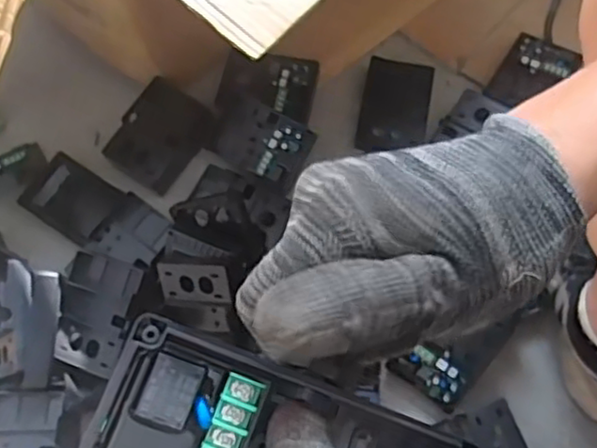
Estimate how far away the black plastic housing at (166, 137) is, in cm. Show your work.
Edges: (191, 96), (130, 177)
Actual size ≈ 13.4 cm
Size in pixels = √((191 - 130)² + (177 - 96)²) = 101 px
Focal length ≈ 670 px
Depth = focal length × actual size / size in pixels = 670 × 13.4 / 101 = 88.9 cm
